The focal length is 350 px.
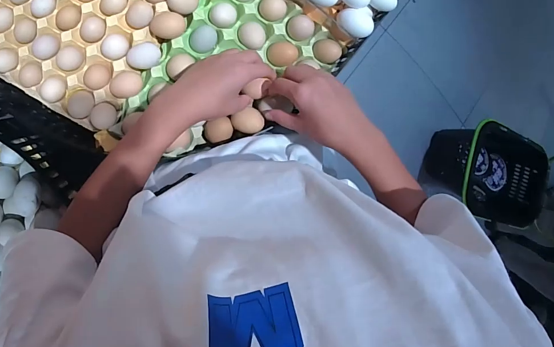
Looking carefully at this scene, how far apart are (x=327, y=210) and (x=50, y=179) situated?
387mm

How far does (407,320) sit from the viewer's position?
173 mm

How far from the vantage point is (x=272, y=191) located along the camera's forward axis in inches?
11.32

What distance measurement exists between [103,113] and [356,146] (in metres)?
0.314

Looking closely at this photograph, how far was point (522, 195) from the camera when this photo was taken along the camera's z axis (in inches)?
53.24

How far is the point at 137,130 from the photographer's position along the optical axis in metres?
0.347

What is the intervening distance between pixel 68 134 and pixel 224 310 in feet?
1.307

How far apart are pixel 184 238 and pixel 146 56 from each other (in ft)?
0.875

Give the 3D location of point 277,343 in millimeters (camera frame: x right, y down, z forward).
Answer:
(3, 92, 176)

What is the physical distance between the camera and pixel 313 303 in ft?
0.630

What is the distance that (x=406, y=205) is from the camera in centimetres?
37.0

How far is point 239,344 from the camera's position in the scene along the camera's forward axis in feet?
0.571

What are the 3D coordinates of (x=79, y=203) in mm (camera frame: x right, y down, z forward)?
(-207, 26, 328)

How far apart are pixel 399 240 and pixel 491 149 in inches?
61.32

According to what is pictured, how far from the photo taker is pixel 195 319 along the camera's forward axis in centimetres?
18.0

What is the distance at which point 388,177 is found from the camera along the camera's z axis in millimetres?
365

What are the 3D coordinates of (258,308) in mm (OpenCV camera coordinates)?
(-10, 80, 197)
